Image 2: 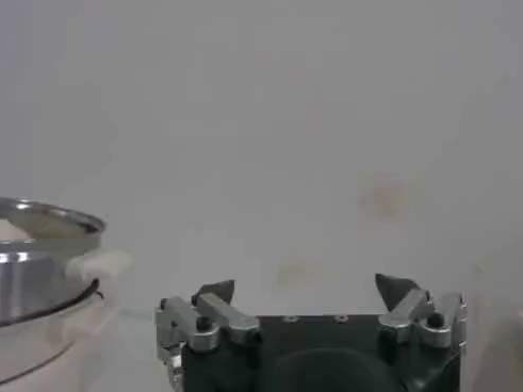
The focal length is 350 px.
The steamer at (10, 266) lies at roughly 31.5cm from the camera.
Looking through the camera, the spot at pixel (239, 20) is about 67.8cm away.
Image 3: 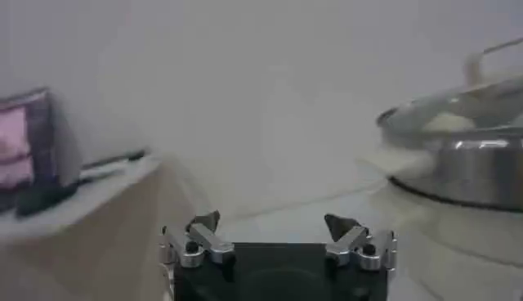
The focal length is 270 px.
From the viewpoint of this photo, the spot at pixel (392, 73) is 61.7cm away.
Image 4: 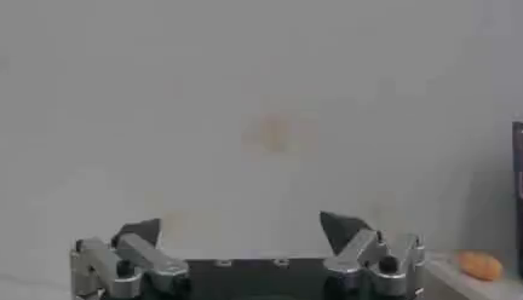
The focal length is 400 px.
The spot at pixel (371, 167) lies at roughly 71.7cm from the camera.
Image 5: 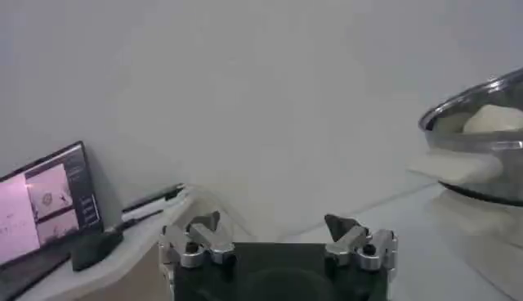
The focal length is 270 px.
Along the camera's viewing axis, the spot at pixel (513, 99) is 39.4cm out.
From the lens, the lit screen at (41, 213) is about 74.1cm away.
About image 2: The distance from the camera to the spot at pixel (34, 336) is 34.4cm.
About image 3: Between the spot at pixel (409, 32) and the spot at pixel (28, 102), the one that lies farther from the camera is the spot at pixel (28, 102).
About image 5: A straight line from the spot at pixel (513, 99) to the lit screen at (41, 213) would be 106.8cm long.
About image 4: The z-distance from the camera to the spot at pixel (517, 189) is 71.3cm.
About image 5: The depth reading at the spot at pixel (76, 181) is 73.0cm.
